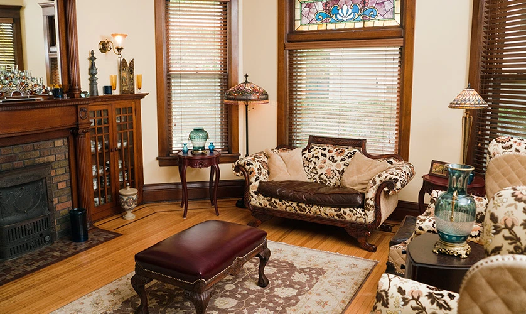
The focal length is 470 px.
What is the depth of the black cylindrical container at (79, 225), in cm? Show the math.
Opposite edges: (77, 208), (80, 242)
True size ≈ 33.9 cm
Size in pixels = sqrt((80 - 77)^2 + (242 - 208)^2) = 34 px
Depth = focal length * true size / size in pixels = 470 * 33.9 / 34 = 468.6 cm
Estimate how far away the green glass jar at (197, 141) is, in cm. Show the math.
Opposite edges: (198, 127), (198, 153)
True size ≈ 30.0 cm
Size in pixels = 153 - 127 = 26 px
Depth = focal length * true size / size in pixels = 470 * 30.0 / 26 = 542.3 cm
